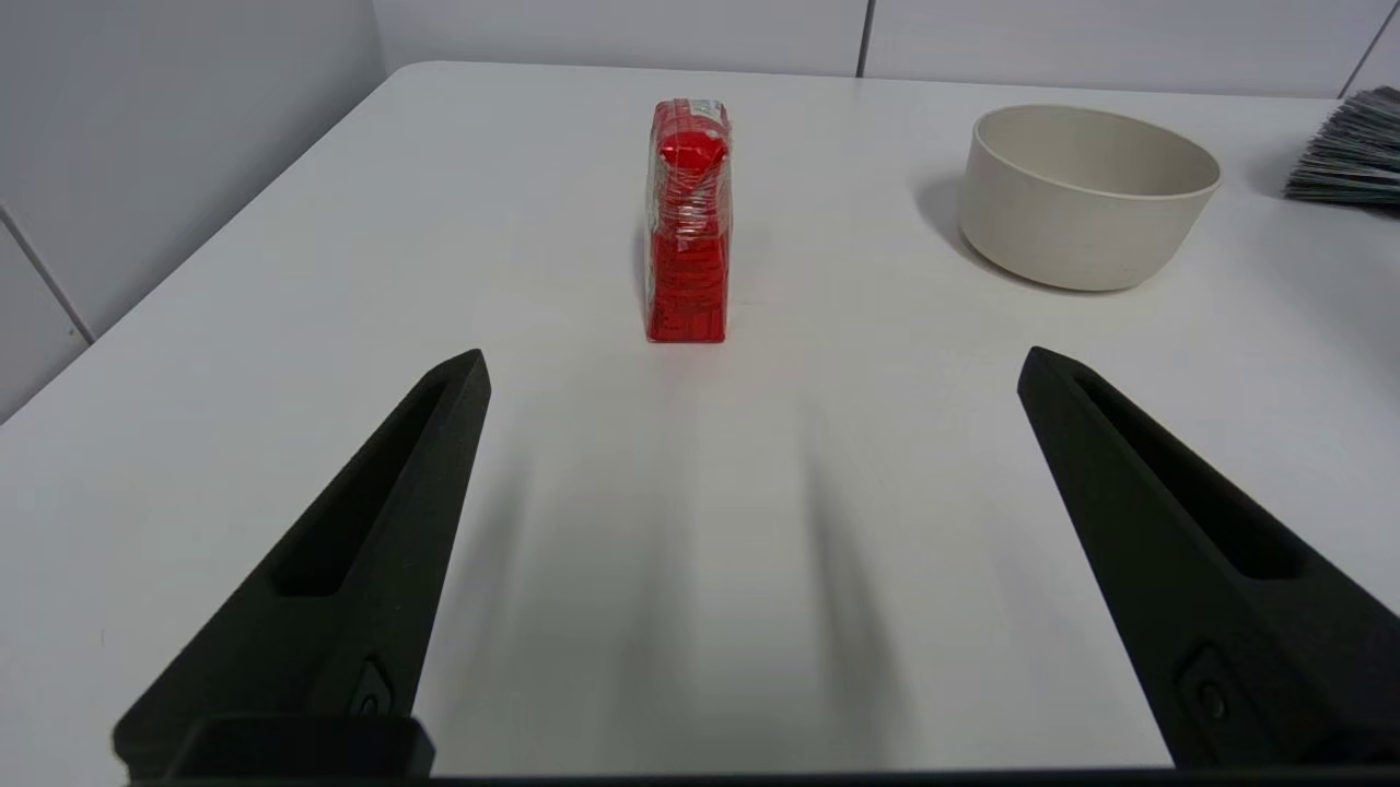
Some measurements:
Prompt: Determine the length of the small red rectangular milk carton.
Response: 3.7 inches

